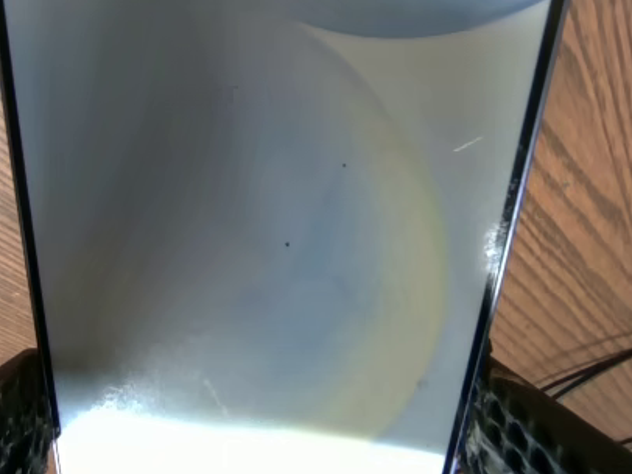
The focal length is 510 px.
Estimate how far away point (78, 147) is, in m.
0.070
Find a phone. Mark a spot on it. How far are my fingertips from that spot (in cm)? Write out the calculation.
Where the fingertips would meet: at (261, 379), depth: about 9.5 cm
Phone: at (273, 74), depth: about 6.6 cm
Ahead = object depth - fingertip depth = 6.6 - 9.5 = -2.9 cm
Right of the fingertips: about 0.2 cm
Down from the fingertips: about -5.0 cm
Straight-line distance = sqrt(ahead^2 + right^2 + down^2) = sqrt((-2.9)^2 + 0.2^2 + (-5.0)^2) = 5.8 cm
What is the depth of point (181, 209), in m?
0.073
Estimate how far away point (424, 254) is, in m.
0.075
